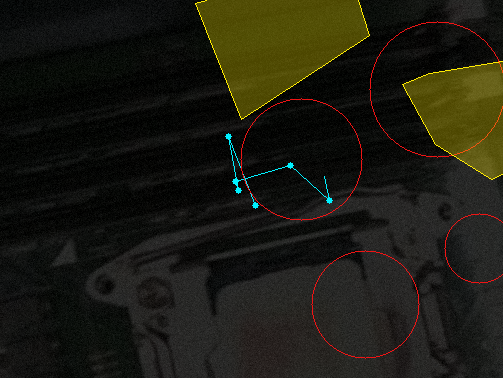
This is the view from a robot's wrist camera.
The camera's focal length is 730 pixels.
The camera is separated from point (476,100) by 19 cm.
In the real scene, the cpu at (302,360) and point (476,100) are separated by 8 cm, point to point.
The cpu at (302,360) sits 19 cm from the camera.
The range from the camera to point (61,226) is 20 cm.
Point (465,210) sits 20 cm from the camera.
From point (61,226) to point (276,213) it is 6 cm.
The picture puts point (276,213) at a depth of 20 cm.
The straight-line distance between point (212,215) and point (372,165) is 5 cm.
